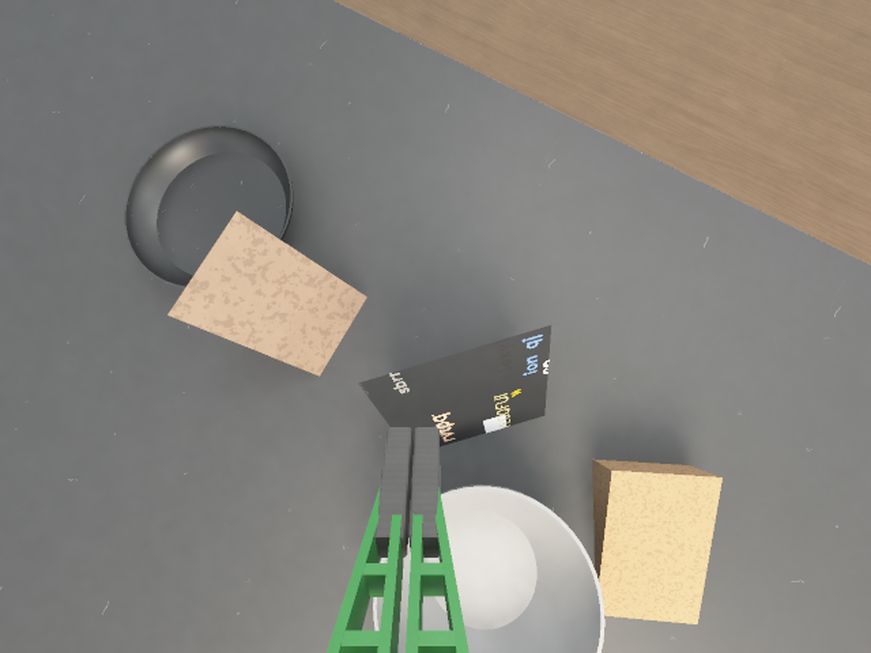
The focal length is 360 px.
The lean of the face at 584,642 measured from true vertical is 19°.
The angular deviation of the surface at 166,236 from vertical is 90°.
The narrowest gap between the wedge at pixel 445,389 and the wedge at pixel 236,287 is 4 centimetres.
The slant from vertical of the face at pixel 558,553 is 37°.
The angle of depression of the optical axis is 80°.
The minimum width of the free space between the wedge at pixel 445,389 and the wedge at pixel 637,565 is 4 centimetres.
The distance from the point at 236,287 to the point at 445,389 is 12 centimetres.
